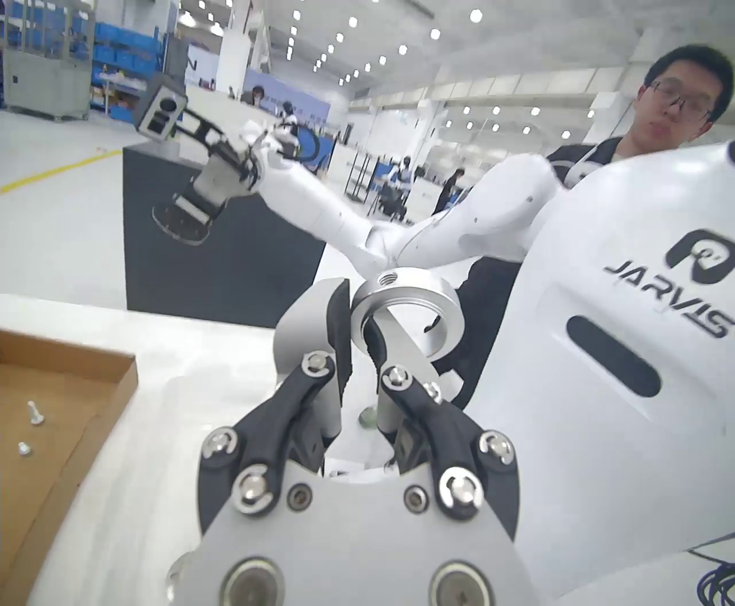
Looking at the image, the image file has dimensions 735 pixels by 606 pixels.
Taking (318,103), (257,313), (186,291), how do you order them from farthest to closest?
1. (318,103)
2. (257,313)
3. (186,291)

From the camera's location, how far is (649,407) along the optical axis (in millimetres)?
158

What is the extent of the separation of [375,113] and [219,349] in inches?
287.18

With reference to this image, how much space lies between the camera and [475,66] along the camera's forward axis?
16.366 ft

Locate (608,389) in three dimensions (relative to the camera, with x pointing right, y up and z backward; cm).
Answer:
(17.6, -5.8, -18.2)

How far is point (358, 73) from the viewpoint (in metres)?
5.948

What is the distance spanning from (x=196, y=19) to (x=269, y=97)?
1.903 meters

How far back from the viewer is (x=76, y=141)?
3269 millimetres

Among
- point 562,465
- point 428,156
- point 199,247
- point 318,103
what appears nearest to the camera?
point 562,465

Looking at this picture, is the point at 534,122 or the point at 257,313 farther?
the point at 534,122

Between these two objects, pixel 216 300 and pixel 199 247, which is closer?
pixel 199 247

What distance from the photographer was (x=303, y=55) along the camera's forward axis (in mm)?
5622

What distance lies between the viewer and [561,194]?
0.315 metres

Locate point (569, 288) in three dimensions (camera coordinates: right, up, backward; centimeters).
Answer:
(16.1, 1.4, -20.2)

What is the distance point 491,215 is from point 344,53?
759.6cm

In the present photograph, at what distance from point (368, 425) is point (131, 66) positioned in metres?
6.452

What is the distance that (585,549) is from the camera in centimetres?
20.1

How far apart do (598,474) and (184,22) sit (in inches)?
310.60

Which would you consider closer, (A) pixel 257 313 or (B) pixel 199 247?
(B) pixel 199 247

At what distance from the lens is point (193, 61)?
4.719 metres

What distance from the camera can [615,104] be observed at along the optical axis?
3367 mm

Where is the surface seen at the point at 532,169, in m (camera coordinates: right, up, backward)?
(0.214, 0.169, -0.325)

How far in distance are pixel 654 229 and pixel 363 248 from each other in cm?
43.7
